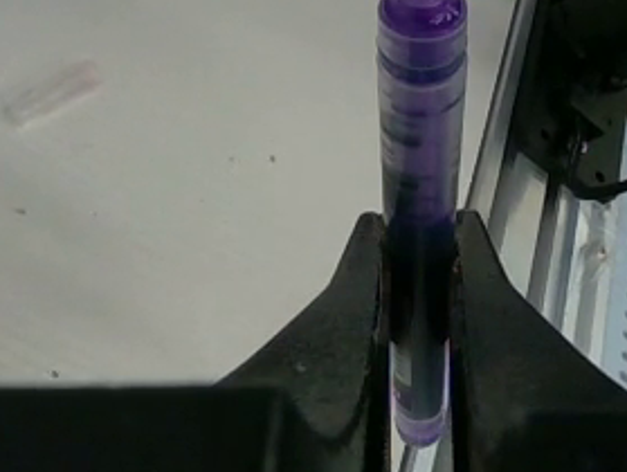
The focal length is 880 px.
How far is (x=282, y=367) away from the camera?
0.088m

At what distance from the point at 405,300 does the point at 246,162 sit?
0.799 feet

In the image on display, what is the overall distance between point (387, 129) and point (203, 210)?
0.756 ft

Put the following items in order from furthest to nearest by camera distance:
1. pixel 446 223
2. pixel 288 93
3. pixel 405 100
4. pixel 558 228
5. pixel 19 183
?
pixel 558 228, pixel 288 93, pixel 19 183, pixel 446 223, pixel 405 100

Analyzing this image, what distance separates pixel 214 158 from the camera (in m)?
0.337

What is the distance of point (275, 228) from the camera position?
342 millimetres

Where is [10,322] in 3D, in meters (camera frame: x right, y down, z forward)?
(-0.089, 0.025, 0.281)

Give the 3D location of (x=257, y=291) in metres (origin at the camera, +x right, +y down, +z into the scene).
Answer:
(-0.019, 0.019, 0.329)

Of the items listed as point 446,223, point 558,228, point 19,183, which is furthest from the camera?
point 558,228

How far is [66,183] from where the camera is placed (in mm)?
303

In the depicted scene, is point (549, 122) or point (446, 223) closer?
point (446, 223)

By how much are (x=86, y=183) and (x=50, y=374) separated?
6.4 cm

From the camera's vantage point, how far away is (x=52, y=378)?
28.3 centimetres

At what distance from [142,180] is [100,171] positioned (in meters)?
0.015

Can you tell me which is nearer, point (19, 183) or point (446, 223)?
point (446, 223)

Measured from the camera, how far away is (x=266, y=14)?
0.372 meters

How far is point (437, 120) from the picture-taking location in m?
0.097

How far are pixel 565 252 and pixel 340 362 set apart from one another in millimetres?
355

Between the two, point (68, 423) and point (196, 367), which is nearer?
point (68, 423)

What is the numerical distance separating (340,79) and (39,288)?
0.158 m

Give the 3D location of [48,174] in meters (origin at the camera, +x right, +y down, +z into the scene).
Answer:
(-0.086, -0.021, 0.300)

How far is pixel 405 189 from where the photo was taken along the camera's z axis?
0.109 meters

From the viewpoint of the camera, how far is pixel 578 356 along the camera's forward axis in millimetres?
87
